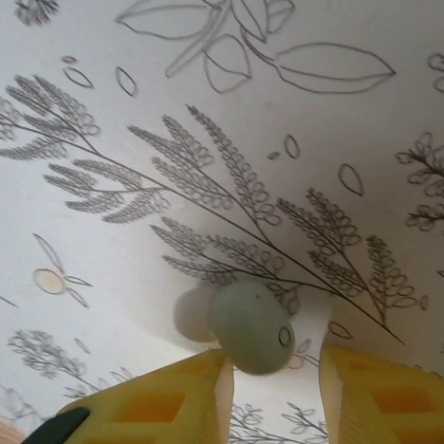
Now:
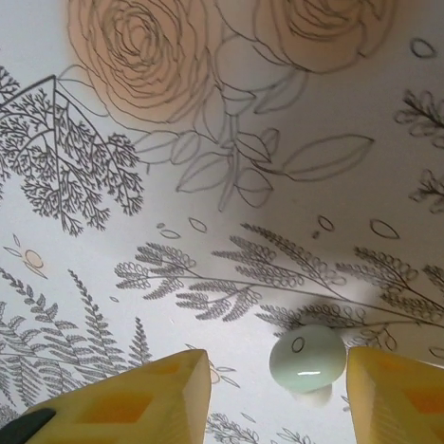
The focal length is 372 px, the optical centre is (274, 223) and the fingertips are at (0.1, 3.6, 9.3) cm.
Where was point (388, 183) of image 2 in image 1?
[383, 130]
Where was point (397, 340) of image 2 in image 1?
[301, 304]
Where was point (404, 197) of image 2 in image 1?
[391, 153]
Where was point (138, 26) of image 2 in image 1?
out of view
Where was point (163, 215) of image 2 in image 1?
[80, 47]
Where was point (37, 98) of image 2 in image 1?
out of view
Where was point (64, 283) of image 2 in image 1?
out of view
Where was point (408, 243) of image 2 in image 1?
[368, 204]
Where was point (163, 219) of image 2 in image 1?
[78, 53]
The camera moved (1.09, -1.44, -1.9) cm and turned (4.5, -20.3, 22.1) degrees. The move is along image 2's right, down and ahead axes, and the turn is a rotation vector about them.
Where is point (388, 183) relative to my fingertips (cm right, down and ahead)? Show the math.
Match in image 1: (383, 130)
Lens distortion: small
With the camera's turn undone = (383, 130) rotated by (-4.5, 20.3, -22.1) degrees = (494, 81)
Parallax in x = 494 - 388 = 106 px
Pixels from centre = 494 - 274 = 220 px
Depth = (focal length * move right - pixels from centre * move ahead) / parallax = (372 * 1.09 - 220 * (-1.9)) / 106 = (405.48 - (-418)) / 106 = 823.48 / 106 = 7.8 cm
Right of the camera = (x - centre x) * depth / focal length = (388 - 274) * 7.8 / 372 = 2.4 cm
Down from the camera = (y - centre y) * depth / focal length = (183 - 223) * 7.8 / 372 = -0.8 cm
Offset = (right, down, depth) - fingertips = (2.4, -0.8, 7.8) - (0.1, 3.6, 9.3) = (2.3, -4.4, -1.5) cm
Between the fingers? no
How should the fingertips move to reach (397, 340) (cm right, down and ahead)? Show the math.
Match in image 1: (301, 304)
Lens distortion: small
With the camera's turn undone = (301, 304) rotated by (-4.5, 20.3, -22.1) degrees = (482, 300)
Parallax in x = 482 - 397 = 85 px
Pixels from centre = 482 - 274 = 208 px
Depth = (focal length * move right - pixels from centre * move ahead) / parallax = (372 * 1.09 - 208 * (-1.9)) / 85 = (405.48 - (-395.2)) / 85 = 800.68 / 85 = 9.4 cm
Right of the camera = (x - centre x) * depth / focal length = (397 - 274) * 9.4 / 372 = 3.1 cm
Down from the camera = (y - centre y) * depth / focal length = (340 - 223) * 9.4 / 372 = 3.0 cm
Offset = (right, down, depth) - fingertips = (3.1, 3.0, 9.4) - (0.1, 3.6, 9.3) = (3.0, -0.6, 0.1) cm
Between the fingers? maybe
